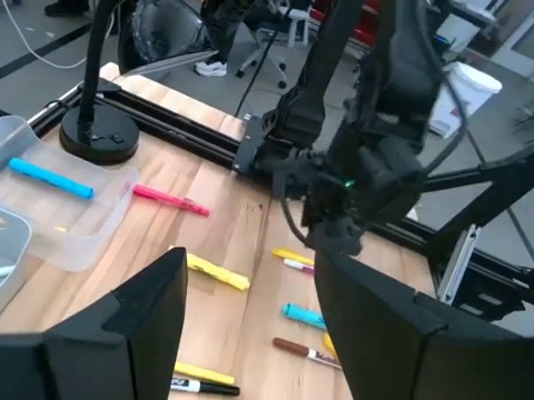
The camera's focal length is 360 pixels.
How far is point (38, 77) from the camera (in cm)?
211.7
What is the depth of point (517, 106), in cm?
476.3
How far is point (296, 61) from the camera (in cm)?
347.7
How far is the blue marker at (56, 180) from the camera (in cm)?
48.8
